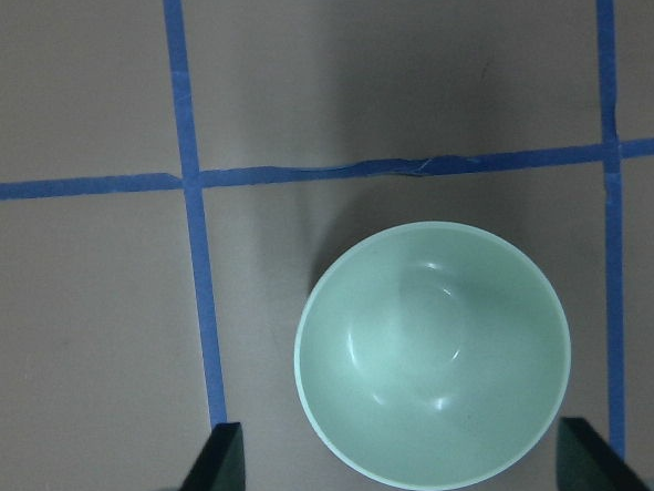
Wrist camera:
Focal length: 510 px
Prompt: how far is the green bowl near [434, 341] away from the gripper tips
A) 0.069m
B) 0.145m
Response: B

